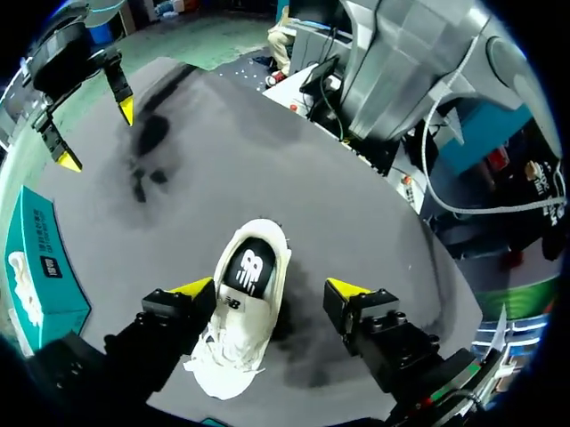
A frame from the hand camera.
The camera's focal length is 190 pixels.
Between the dark insole at (249, 266) and the shoe at (244, 310), the object deeper in the scene is the dark insole.
Comparing how far the surface at (255, 157) and the surface at (295, 86) are from the camera, the nearer is the surface at (255, 157).
Relative to the camera, the surface at (221, 115) sits at a depth of 36cm.
Looking through the camera, the surface at (419, 316) is about 29cm away.
The surface at (211, 139) appears at a camera distance of 34cm.
The segment joining the surface at (419, 316) and the dark insole at (249, 266) has a length of 39cm.
From the viewpoint of this photo, the surface at (357, 181) is 35cm away.
